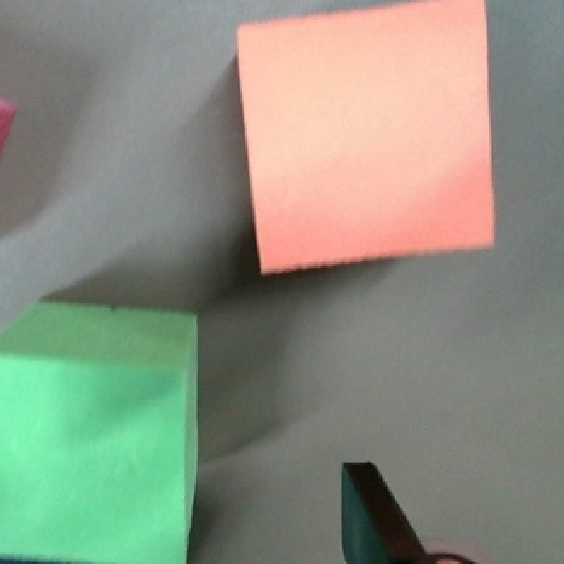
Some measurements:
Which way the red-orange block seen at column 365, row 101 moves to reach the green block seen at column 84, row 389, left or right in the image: left.
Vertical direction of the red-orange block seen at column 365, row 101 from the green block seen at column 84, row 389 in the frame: up
